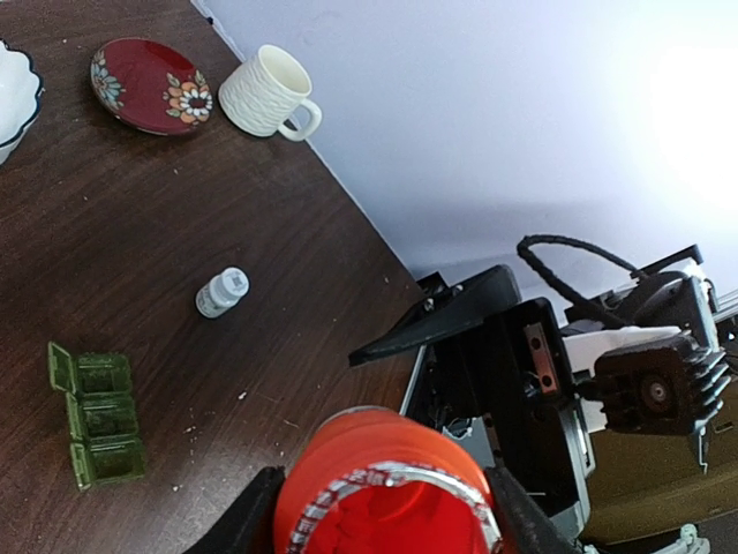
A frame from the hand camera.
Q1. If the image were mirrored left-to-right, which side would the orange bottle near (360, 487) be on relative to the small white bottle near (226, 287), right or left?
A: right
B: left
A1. B

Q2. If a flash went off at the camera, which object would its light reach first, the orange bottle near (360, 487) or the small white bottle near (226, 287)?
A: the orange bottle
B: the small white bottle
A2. A

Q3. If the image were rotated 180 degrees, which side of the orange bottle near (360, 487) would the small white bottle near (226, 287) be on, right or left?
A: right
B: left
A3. A

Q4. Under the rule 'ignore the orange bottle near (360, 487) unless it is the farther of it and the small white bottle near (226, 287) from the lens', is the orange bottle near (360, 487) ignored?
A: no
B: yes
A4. B

